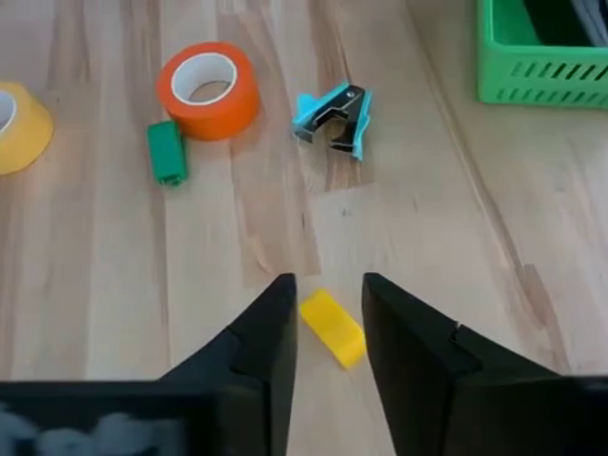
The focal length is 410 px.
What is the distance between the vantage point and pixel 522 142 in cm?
24.4

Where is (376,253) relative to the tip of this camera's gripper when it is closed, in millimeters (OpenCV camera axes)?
(31, -3, 118)

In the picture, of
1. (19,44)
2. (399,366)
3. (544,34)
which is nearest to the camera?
(399,366)

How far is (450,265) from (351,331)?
0.226 ft

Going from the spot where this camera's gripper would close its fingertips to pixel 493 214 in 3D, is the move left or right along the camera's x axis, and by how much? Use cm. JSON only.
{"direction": "right", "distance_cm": 9.6}

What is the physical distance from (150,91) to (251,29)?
8.8 centimetres

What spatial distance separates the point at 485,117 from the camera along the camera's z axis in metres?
0.254

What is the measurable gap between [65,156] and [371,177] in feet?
0.677

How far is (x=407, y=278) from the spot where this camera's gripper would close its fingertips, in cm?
12.1

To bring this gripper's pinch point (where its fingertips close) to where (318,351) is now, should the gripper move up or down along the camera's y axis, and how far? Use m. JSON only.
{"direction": "down", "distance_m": 0.046}

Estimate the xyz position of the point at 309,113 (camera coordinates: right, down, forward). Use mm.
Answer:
(3, -68, 242)

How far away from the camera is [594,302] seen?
0.206 meters

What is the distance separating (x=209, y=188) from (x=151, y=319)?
0.085 metres

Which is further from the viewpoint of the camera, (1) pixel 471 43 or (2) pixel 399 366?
(1) pixel 471 43

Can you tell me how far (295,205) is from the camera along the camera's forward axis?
0.244m

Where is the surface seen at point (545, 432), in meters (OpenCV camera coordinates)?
(0.024, 0.020, 0.041)

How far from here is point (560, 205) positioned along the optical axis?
22.7cm

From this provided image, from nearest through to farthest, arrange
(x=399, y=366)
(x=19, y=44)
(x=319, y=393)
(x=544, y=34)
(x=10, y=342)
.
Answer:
(x=399, y=366) < (x=319, y=393) < (x=10, y=342) < (x=544, y=34) < (x=19, y=44)

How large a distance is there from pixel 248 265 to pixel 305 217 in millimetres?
43

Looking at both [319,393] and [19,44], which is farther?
[19,44]

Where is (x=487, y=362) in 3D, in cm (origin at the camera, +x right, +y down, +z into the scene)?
(2.7, 2.0, 6.2)

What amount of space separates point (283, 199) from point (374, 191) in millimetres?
54

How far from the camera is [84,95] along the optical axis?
295 millimetres

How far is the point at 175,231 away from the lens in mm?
245

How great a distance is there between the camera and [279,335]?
0.234 ft

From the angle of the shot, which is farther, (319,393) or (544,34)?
(544,34)

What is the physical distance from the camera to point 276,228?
0.239 metres
